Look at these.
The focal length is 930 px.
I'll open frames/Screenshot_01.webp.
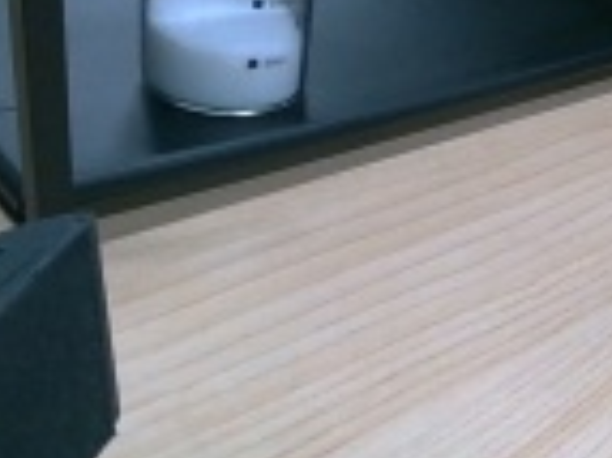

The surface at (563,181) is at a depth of 35.5 centimetres.
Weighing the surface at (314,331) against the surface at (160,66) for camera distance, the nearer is the surface at (314,331).
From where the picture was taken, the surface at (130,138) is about 33.1 centimetres away.
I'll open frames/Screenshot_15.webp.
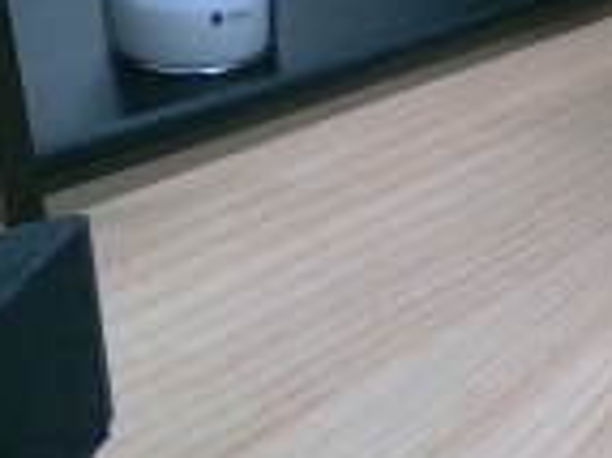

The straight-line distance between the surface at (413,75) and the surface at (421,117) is 3.7 centimetres.
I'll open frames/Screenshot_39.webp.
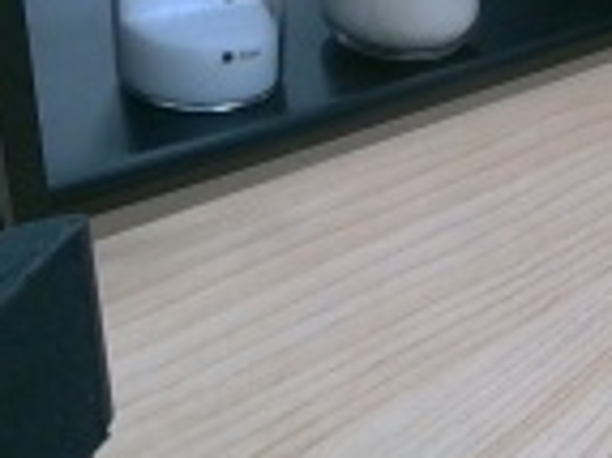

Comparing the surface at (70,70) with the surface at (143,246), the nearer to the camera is the surface at (143,246).
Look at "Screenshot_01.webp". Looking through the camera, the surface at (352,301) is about 28.3 centimetres away.
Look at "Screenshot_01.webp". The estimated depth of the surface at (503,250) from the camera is 31.2 centimetres.
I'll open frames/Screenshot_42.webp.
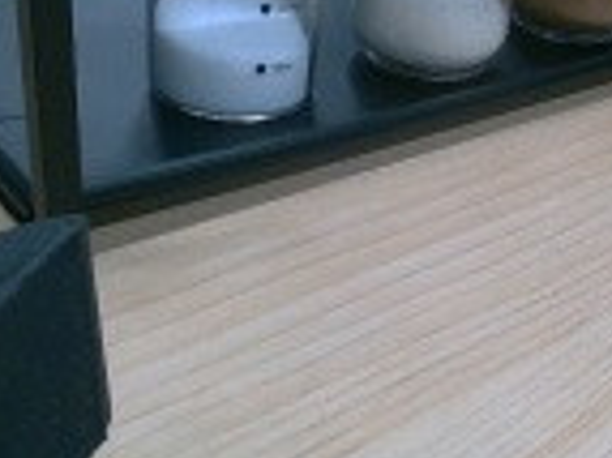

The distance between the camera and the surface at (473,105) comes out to 38.0 centimetres.
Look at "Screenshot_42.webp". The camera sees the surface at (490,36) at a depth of 38.9 centimetres.
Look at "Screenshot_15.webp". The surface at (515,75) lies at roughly 37.7 centimetres from the camera.
